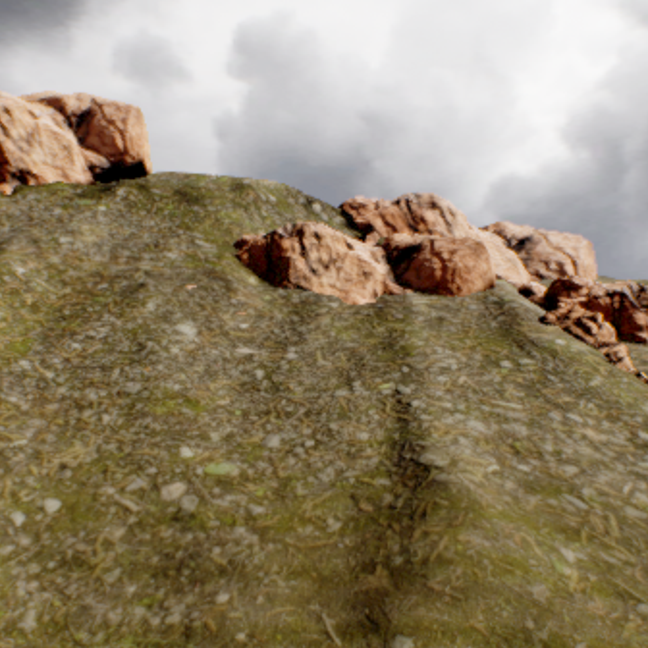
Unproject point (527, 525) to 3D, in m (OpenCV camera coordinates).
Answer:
(8.81, 8.74, 25.95)

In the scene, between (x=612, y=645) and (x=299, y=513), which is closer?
(x=612, y=645)

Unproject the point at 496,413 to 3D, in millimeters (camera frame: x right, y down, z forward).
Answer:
(10148, 5319, 35643)

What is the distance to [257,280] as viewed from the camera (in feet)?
192

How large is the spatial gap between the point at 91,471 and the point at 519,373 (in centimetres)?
2694

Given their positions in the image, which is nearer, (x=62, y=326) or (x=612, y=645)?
(x=612, y=645)

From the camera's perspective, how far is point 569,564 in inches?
945

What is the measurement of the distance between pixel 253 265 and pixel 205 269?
5115 mm

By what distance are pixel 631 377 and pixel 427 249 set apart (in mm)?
23415

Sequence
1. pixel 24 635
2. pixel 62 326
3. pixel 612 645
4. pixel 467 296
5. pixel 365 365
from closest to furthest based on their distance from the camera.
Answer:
pixel 612 645 → pixel 24 635 → pixel 365 365 → pixel 62 326 → pixel 467 296

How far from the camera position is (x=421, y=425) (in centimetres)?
3414

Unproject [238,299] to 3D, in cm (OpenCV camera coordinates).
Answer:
(-726, -193, 5308)

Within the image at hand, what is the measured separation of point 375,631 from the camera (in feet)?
68.8

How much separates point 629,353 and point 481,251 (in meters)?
16.3

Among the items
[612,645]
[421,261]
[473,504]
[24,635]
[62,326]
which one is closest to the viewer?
[612,645]

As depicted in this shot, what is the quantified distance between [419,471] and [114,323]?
27466 mm

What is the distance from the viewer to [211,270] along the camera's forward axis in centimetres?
5731

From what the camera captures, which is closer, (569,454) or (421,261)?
(569,454)

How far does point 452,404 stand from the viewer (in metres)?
36.3

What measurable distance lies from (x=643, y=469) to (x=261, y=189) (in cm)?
5980

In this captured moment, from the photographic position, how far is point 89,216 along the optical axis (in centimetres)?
6686

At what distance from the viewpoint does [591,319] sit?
47549 mm

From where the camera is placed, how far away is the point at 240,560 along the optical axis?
25.6 m
